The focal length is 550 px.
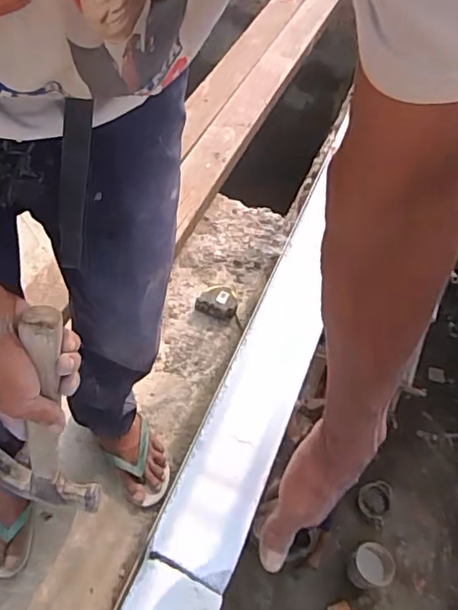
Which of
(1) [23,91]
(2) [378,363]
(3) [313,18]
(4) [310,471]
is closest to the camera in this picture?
(1) [23,91]

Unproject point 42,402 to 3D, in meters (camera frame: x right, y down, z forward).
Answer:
(-0.166, 0.084, 0.477)

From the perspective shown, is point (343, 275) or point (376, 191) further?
point (343, 275)

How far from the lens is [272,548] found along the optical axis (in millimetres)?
525

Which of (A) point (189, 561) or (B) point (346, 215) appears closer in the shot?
(B) point (346, 215)

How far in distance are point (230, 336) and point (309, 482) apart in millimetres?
866

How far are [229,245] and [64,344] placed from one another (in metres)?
1.093

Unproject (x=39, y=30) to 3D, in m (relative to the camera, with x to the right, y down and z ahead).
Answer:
(-0.110, -0.161, 0.297)

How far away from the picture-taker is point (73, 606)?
3.281ft

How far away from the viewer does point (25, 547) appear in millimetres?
1024

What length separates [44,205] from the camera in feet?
1.941

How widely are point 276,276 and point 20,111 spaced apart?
0.382 meters

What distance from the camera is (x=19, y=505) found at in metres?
1.020

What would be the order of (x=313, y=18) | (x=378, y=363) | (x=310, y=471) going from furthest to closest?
1. (x=313, y=18)
2. (x=310, y=471)
3. (x=378, y=363)

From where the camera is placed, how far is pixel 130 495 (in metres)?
1.120

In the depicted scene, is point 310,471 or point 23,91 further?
point 310,471

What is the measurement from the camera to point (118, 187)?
1.823ft

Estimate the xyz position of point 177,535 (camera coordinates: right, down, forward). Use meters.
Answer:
(-0.049, 0.204, 0.514)

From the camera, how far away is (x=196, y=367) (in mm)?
1311

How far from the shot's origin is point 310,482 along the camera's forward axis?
50.6 cm

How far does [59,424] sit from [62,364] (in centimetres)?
6.9

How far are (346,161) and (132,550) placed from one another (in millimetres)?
960

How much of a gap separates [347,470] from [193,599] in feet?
0.553
